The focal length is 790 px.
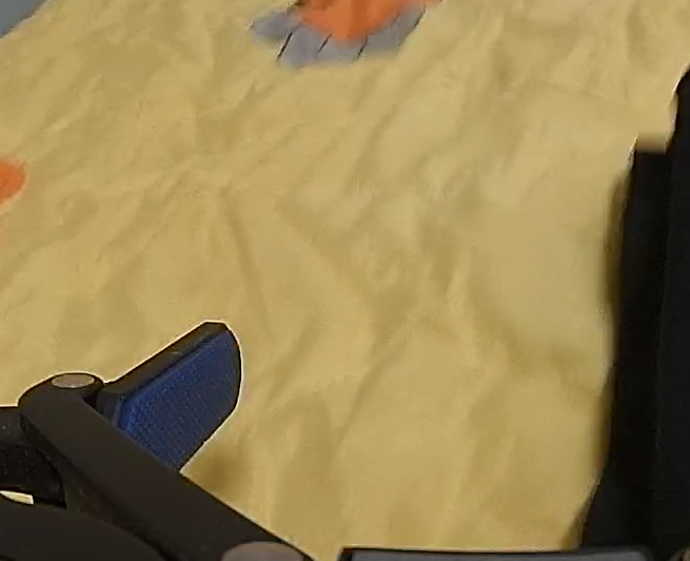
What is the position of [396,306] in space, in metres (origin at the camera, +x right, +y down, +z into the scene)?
(0.015, 0.008, 0.232)

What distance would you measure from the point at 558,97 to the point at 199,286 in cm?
15.4

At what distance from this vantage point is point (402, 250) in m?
0.249

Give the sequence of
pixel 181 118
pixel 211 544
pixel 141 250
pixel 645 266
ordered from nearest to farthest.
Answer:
pixel 211 544 → pixel 645 266 → pixel 141 250 → pixel 181 118

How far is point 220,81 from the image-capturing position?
36.3 cm

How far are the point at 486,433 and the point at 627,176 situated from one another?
0.109 m

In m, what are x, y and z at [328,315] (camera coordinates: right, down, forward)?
(-0.005, 0.011, 0.237)

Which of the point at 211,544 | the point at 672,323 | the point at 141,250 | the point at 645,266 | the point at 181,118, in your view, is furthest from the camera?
the point at 181,118

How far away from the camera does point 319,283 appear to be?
0.248 m

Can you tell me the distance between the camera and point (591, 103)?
28.6cm

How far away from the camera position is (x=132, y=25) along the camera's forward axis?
1.429ft

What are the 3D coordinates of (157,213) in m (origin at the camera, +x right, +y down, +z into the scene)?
(-0.071, -0.023, 0.292)

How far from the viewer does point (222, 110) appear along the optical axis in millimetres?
344

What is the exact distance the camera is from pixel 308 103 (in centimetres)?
33.2

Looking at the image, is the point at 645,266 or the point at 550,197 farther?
the point at 550,197

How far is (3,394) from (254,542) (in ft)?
0.641

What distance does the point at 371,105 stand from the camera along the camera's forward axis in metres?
0.321

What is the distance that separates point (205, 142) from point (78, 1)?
0.247 meters

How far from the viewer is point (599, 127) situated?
0.897 ft

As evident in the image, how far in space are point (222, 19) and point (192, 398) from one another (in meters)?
0.331

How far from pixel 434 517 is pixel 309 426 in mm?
44

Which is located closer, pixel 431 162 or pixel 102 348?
pixel 102 348
